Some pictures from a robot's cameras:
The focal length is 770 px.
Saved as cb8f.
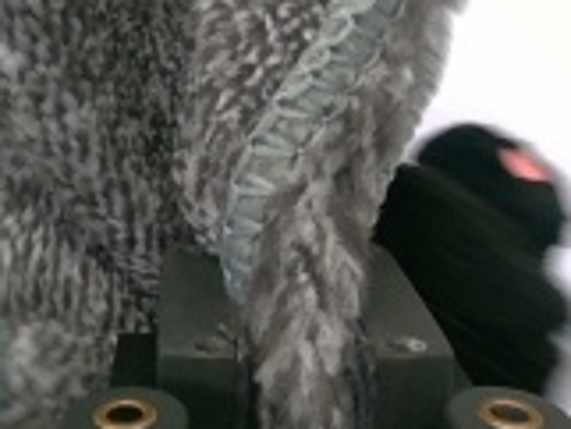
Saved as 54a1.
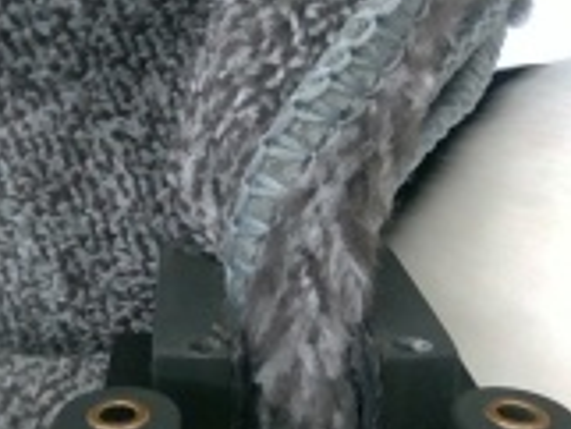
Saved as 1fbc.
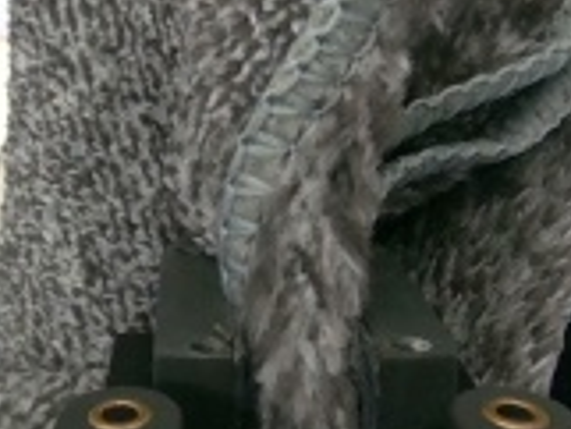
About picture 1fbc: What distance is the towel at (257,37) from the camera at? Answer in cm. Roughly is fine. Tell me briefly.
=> That's 9 centimetres.
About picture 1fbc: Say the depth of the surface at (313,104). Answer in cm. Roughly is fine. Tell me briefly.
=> The surface at (313,104) sits about 8 centimetres away.
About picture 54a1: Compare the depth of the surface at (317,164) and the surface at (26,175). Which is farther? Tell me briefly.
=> The more distant is the surface at (26,175).
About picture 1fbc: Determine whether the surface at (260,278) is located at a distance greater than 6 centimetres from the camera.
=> yes
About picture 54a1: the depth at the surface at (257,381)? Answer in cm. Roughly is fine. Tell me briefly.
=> That's 8 centimetres.
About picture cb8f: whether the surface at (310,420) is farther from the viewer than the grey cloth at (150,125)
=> no
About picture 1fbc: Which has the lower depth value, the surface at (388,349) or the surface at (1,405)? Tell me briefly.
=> The surface at (388,349), I think.
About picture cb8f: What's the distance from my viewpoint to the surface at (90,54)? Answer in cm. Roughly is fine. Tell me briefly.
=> It's about 12 centimetres away.
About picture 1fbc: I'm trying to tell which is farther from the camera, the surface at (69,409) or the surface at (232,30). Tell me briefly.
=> I'd go with the surface at (232,30).
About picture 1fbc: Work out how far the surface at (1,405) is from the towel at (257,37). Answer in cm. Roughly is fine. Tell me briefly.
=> Looks like 6 centimetres.
